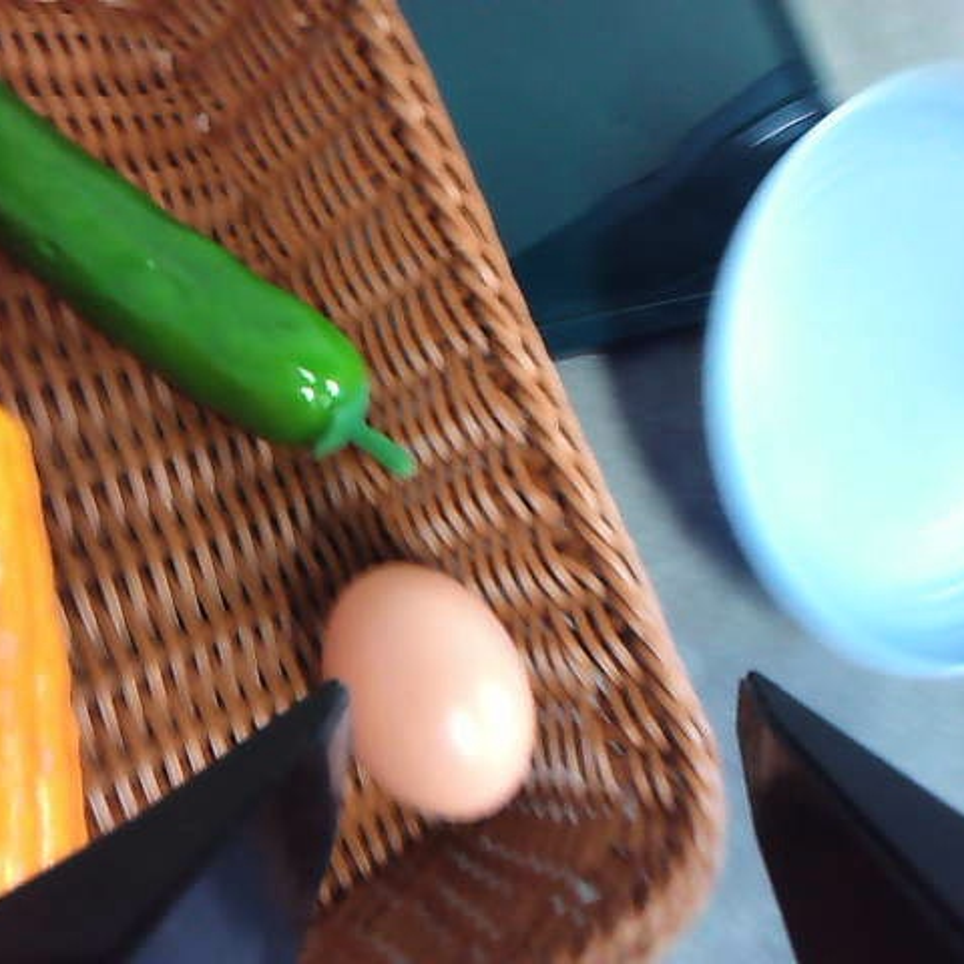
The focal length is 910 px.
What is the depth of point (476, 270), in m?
0.219
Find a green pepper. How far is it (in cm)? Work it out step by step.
Position in the image: (239, 342)
Endpoints: (88, 318), (166, 216)
Size in the image = sqrt((166 - 88)^2 + (318 - 216)^2) = 128 px
Physical size ≈ 2.9 cm
Distance = focal length * physical size / size in the image = 910 * 2.9 / 128 = 20.6 cm
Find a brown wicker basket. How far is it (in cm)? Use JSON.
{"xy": [284, 121], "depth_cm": 23.7}
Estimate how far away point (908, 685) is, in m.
0.362
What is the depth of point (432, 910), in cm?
21.7
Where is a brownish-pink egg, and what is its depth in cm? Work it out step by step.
Position in the image: (426, 661)
Endpoints: (382, 565), (483, 817)
Size in the image = sqrt((483 - 382)^2 + (817 - 565)^2) = 271 px
Physical size ≈ 6.2 cm
Distance = focal length * physical size / size in the image = 910 * 6.2 / 271 = 20.8 cm
